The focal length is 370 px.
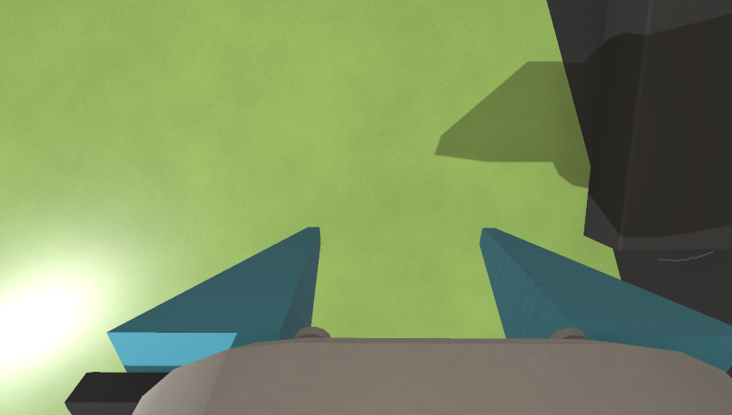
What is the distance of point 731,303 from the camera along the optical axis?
0.503ft

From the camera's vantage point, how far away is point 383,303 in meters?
0.153

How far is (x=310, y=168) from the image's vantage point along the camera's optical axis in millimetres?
141

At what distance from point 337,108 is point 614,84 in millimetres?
97

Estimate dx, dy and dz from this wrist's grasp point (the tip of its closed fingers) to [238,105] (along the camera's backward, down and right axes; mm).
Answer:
(-32, -46, -57)

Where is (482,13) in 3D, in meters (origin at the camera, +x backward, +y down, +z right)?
(-0.131, -0.069, 0.042)

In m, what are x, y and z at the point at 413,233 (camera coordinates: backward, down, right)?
(-0.147, 0.011, 0.019)

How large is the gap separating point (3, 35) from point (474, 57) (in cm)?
16.9

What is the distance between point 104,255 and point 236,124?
7.7cm

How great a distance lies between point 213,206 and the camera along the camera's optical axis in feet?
0.472

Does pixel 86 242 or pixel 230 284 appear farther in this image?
pixel 86 242

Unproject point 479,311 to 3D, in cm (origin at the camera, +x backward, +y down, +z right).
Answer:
(-15.4, 4.4, 4.8)

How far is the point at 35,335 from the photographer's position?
0.505ft

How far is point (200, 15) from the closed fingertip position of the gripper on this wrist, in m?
0.106

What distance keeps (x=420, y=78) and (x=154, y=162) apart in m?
0.106

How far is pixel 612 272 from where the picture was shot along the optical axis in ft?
0.496

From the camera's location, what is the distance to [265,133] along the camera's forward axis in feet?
0.455

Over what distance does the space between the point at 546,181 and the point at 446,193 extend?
39mm

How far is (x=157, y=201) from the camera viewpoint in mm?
143

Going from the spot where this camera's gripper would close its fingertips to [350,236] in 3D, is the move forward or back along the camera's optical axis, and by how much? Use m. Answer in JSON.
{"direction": "forward", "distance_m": 0.042}

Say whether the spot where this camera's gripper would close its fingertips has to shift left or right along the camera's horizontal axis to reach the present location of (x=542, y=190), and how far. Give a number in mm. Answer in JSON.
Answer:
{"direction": "right", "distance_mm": 60}

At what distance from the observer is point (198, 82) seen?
5.31 inches

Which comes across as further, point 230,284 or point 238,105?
point 238,105

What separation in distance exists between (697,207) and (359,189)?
116 millimetres
